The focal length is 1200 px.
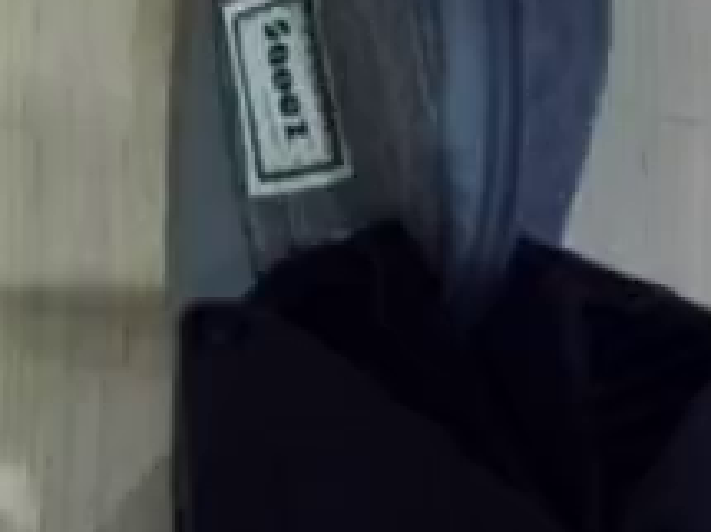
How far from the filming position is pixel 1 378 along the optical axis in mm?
238

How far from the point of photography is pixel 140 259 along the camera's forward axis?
24.9 centimetres

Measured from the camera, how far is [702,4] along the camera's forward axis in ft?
0.959

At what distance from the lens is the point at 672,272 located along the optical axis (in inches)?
11.05

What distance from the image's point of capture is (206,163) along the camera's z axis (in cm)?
23.1

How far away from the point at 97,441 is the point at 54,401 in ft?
0.039

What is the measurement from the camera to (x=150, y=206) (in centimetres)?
25.1

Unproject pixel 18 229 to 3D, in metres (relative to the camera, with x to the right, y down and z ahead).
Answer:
(-0.070, -0.007, 0.242)

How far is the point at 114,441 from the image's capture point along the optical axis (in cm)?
24.3

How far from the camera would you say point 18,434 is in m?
0.238

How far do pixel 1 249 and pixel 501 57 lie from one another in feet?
0.366

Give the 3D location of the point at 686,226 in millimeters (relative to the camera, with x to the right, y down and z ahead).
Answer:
(72, -10, 283)

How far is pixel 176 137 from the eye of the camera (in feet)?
0.808

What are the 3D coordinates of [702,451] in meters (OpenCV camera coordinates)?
(0.032, 0.017, 0.125)
